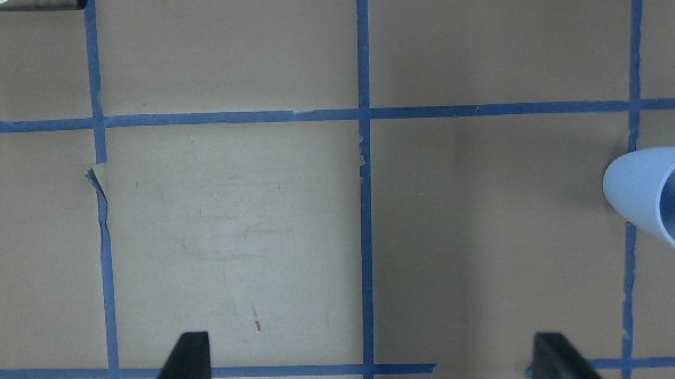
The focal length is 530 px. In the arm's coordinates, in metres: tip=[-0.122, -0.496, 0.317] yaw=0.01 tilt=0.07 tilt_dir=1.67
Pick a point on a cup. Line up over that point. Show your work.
Cup: at (647, 180)
Spot straight below the gripper: (345, 203)
Offset right in the image ≈ 0.223 m
Offset up in the image ≈ 0.025 m
Image right, in the arm's axes = (cos(yaw), sin(yaw)) = (cos(0.01), sin(0.01)) = (1.000, 0.010)
Image up, in the arm's axes = (-sin(yaw), cos(yaw)) = (-0.010, 1.000)
Move = offset right × image right + offset up × image up = 0.223 × (1.000, 0.010) + 0.025 × (-0.010, 1.000) = (0.223, 0.027) m
Target = tip + move = (-0.122, -0.496) + (0.223, 0.027) = (0.101, -0.469) m
Length of the move = √(0.223² + 0.027²) = 0.225 m
Lined up before moving (within 0.02 m)? 0.225 ≥ 0.02, so no
